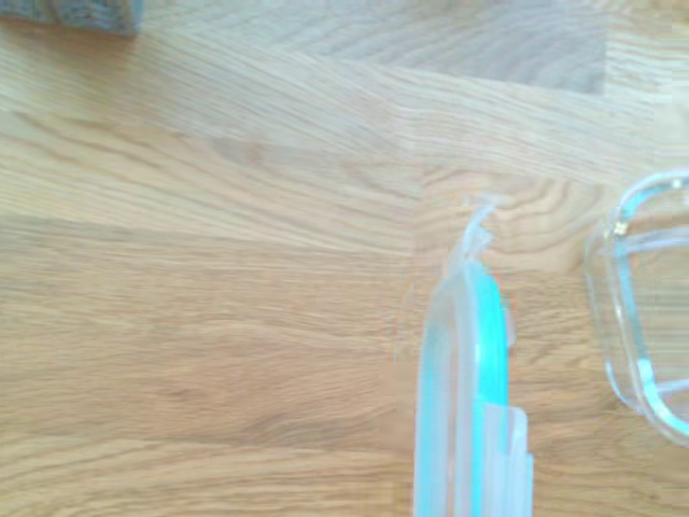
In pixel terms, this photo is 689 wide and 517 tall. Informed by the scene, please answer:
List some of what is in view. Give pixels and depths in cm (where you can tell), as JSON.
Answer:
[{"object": "lid", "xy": [463, 399]}, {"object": "food container", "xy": [647, 322], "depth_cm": 35.4}]

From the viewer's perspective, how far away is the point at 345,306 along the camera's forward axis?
330 millimetres

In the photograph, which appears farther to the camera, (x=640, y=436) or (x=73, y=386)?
(x=640, y=436)

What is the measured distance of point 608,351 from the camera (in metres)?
0.349

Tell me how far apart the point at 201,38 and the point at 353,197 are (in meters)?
0.112

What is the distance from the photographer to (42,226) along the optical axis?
0.311 metres

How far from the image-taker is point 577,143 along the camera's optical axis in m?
0.360

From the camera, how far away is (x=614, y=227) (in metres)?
0.351

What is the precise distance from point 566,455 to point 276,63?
25.5 centimetres

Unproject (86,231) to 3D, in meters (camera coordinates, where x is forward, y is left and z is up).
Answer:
(0.314, 0.129, 0.015)

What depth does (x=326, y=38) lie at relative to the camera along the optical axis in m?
0.344

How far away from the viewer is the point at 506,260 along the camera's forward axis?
0.346 meters

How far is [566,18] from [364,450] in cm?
26.3

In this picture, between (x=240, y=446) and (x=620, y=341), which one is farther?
(x=620, y=341)

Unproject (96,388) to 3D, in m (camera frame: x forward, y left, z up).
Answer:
(0.307, 0.121, -0.060)

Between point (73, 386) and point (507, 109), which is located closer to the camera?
point (73, 386)

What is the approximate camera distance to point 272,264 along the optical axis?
327 mm

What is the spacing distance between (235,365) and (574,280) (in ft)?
0.608
